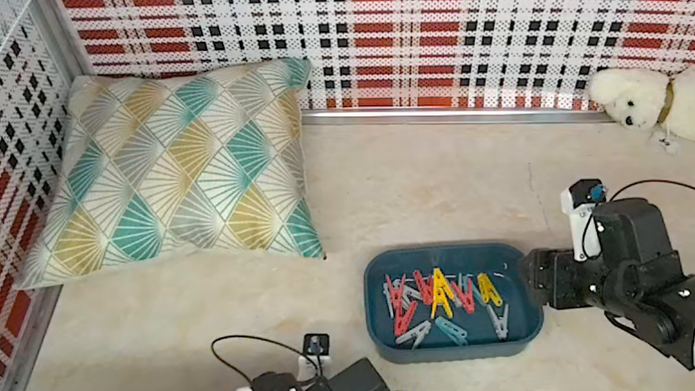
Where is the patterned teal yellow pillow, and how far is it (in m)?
(211, 161), 0.952 m
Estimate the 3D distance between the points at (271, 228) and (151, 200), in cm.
17.0
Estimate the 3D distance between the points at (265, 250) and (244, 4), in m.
0.43
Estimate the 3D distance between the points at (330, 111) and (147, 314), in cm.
52.0
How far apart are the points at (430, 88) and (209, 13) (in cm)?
42.6
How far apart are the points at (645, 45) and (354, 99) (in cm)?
54.1
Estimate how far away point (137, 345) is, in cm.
96.7
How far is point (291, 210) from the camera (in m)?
0.95
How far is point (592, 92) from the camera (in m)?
1.22
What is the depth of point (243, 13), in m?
1.12
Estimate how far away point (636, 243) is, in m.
0.64
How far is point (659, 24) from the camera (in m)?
1.15
